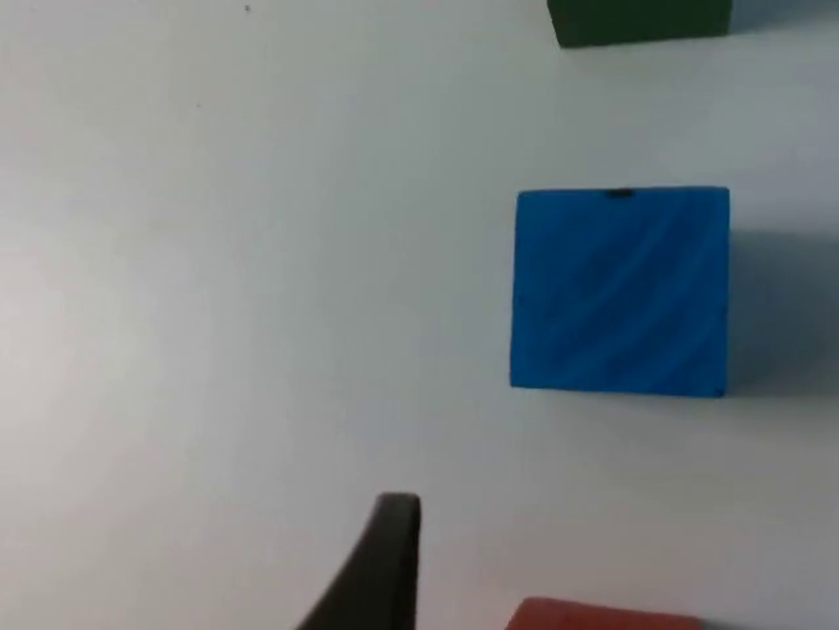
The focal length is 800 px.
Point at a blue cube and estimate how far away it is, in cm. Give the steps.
Location: (620, 292)
Edge pixels: (513, 286), (728, 292)
Apparent span = √((728 − 513)² + (292 − 286)²) = 215 px
Physical span ≈ 4.8 cm
Distance = focal length × physical span ÷ apparent span = 800 × 4.8 ÷ 215 = 17.9 cm
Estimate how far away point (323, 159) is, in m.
0.277
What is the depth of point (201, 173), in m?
0.290
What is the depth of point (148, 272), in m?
0.290
